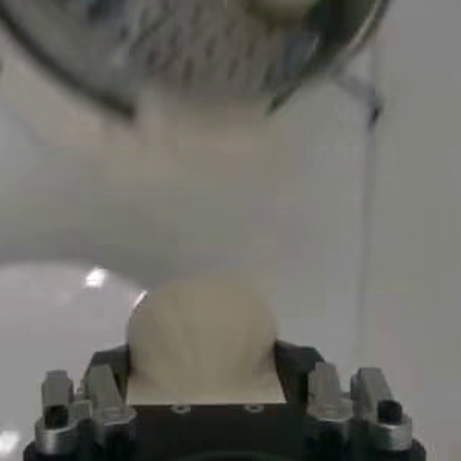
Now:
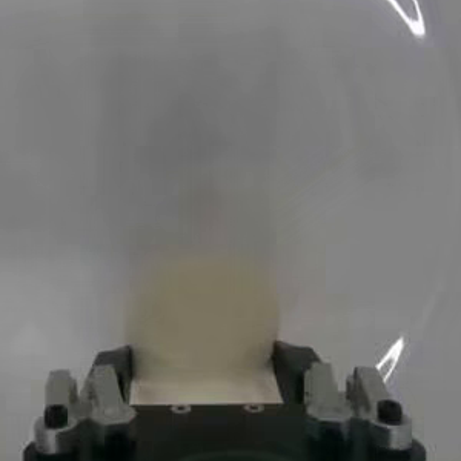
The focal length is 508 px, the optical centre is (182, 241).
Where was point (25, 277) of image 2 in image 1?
out of view
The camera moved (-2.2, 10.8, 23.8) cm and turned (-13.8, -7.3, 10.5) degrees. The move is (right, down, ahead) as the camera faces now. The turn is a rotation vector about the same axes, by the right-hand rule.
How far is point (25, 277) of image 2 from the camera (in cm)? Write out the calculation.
Same point in image 1: out of view, so can't triangulate
Depth: about 22.4 cm
